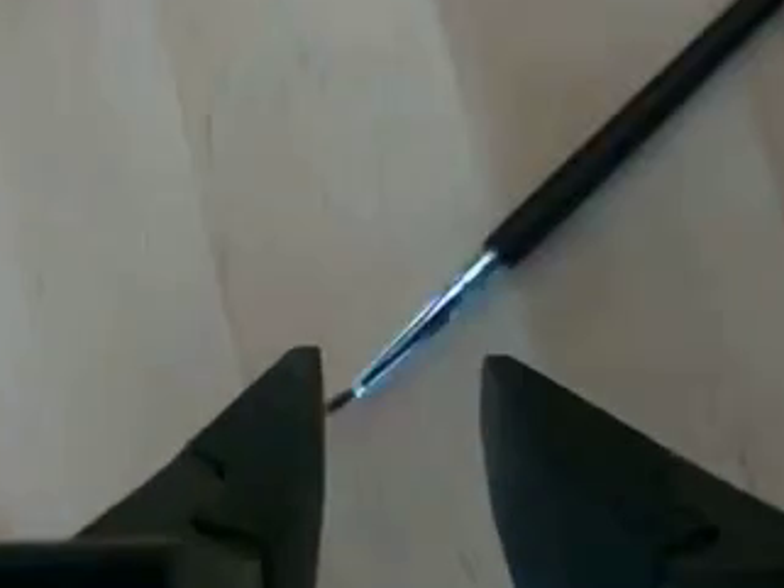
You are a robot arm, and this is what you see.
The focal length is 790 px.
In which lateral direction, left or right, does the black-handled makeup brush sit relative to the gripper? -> Right
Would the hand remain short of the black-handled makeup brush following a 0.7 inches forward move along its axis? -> Yes
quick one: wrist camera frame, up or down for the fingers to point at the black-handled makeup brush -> Up
